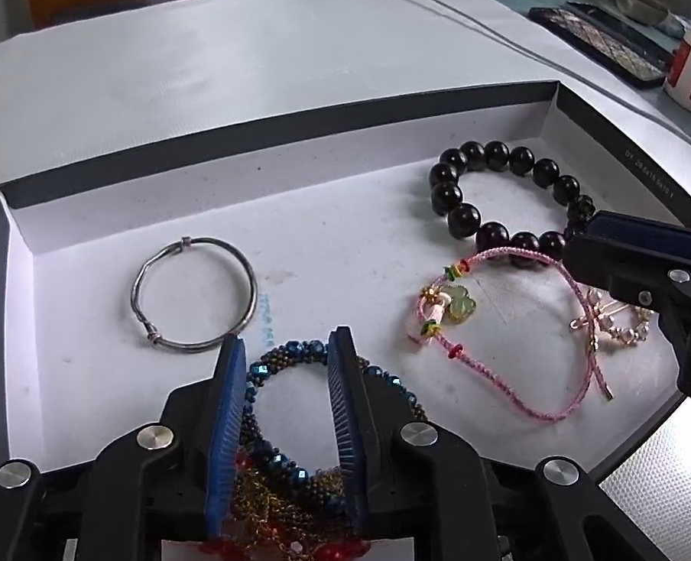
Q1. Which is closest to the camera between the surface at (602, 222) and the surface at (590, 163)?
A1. surface at (602, 222)

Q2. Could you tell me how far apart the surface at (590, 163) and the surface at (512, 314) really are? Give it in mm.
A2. 123

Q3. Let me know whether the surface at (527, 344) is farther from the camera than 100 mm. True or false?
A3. true

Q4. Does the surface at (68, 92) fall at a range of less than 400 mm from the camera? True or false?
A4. true

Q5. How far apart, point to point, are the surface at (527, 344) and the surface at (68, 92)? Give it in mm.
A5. 303

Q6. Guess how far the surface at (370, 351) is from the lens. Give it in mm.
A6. 164

